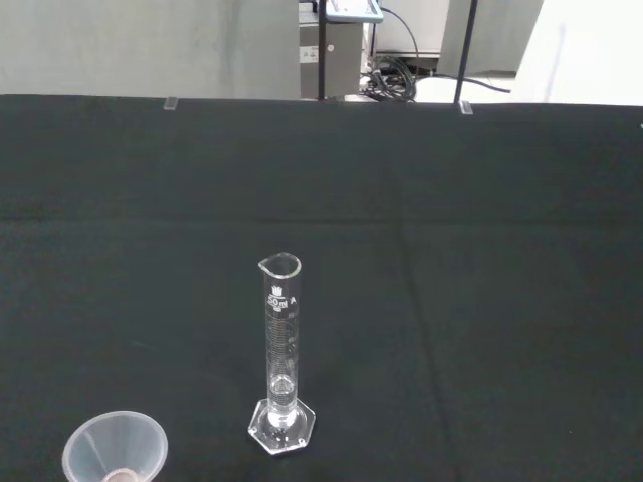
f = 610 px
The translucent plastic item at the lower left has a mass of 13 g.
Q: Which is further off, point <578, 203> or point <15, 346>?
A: point <578, 203>
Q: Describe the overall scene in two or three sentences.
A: A clear graduated glass cylinder with a hexagonal base stands on a large black cloth. A translucent plastic cup or funnel-shaped item sits at the lower left, partly cut off by the frame. Beyond the cloth are pale grey surfaces, dark poles and a coil of dark cables.
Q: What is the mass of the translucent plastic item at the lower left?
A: 13 g
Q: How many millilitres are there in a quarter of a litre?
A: There are 250 millilitres in a quarter of a litre.
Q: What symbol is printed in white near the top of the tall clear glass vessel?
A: A crown
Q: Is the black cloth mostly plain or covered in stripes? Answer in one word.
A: Plain
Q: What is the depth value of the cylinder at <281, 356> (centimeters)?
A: 49.1 centimetres
